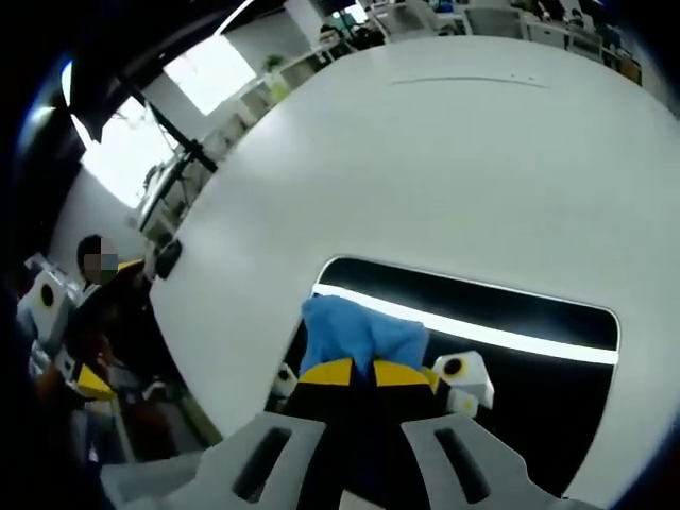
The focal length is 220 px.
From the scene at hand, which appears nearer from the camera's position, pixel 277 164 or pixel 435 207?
pixel 435 207

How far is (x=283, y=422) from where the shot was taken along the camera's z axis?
2.12 inches

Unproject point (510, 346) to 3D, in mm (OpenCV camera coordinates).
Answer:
(93, 51, 99)

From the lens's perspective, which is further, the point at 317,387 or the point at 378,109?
the point at 378,109

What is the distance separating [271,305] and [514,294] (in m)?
0.195

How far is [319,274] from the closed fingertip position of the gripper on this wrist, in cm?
8.3

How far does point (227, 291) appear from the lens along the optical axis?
0.235m

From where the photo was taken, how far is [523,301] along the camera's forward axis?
10.6 cm

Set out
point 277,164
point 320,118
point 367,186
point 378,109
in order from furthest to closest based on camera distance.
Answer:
point 320,118, point 277,164, point 378,109, point 367,186

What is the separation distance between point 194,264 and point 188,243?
0.101 metres

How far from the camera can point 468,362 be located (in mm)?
104

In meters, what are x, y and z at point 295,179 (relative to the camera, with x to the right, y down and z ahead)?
(-0.074, -0.108, 0.280)

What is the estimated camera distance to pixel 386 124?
25.9cm

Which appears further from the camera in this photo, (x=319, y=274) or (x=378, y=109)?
(x=378, y=109)

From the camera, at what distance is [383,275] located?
157 mm

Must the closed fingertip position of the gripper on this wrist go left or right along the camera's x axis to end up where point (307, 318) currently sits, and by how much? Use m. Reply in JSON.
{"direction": "left", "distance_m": 0.038}

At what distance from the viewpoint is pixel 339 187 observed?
231mm

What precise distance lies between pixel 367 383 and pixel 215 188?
1.772 feet

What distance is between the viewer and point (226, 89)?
3.343 metres

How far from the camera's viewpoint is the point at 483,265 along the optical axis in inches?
5.23

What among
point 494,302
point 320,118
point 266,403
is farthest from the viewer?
point 320,118

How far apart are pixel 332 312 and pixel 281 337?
73 millimetres

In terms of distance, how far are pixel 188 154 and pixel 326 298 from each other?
87.1 cm

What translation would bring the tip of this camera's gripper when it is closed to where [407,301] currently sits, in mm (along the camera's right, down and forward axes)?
(25, -28, 13)

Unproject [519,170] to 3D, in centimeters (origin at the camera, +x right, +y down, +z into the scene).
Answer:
(15.2, -8.1, 14.9)

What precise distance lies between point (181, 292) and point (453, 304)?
1.301 ft

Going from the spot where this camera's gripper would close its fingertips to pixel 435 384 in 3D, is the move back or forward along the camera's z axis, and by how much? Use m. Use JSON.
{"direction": "back", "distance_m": 0.027}
